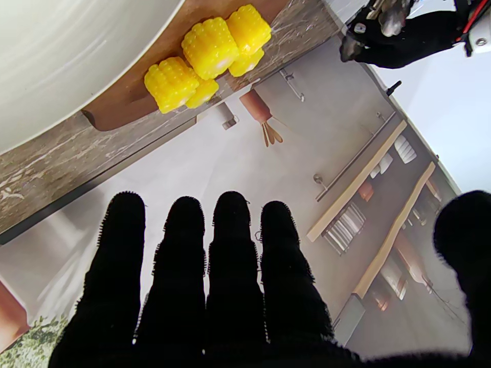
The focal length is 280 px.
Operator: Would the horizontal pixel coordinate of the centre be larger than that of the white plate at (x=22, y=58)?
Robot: Yes.
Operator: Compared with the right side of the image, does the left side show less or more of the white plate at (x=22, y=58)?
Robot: More.
